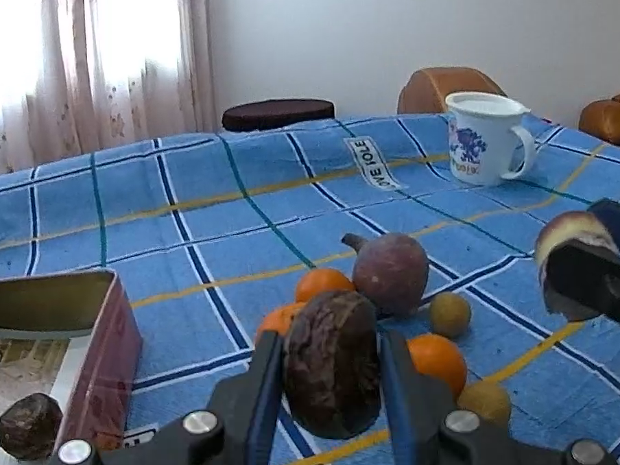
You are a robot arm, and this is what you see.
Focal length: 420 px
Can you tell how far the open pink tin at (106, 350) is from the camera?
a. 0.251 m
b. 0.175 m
b
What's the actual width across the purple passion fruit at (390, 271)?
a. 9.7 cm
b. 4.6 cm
b
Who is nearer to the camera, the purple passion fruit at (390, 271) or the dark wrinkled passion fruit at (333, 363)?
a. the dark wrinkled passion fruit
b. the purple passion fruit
a
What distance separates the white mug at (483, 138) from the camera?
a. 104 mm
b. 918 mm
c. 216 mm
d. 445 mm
d
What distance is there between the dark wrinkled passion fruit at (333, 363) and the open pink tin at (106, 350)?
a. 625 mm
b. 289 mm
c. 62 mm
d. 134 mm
d
